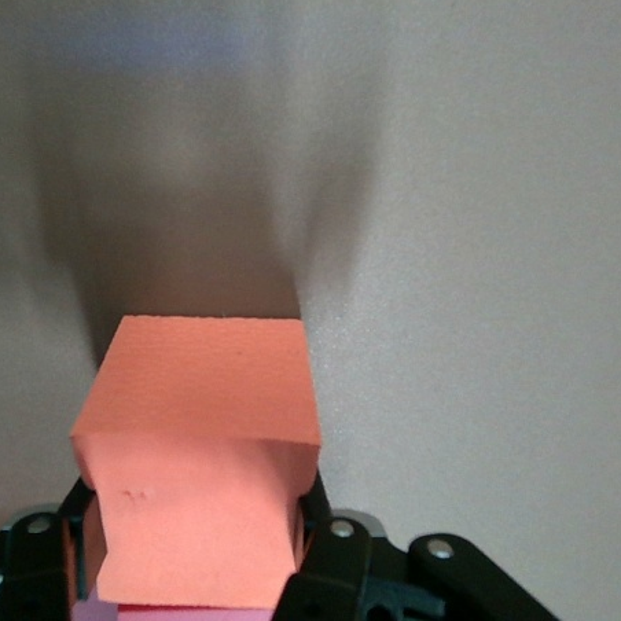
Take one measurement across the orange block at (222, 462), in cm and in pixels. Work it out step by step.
Actual span ≈ 5.7 cm
Edge pixels: (76, 459), (317, 465)
Apparent span = sqrt((317 - 76)^2 + (465 - 459)^2) = 241 px
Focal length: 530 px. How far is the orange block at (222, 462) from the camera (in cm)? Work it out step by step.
Distance from the camera = focal length * actual span / apparent span = 530 * 5.7 / 241 = 12.5 cm
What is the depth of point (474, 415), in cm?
19.1
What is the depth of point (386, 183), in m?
0.155
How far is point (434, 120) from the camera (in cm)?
14.7
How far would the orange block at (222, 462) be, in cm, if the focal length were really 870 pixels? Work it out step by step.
Distance from the camera = focal length * actual span / apparent span = 870 * 5.7 / 241 = 20.6 cm
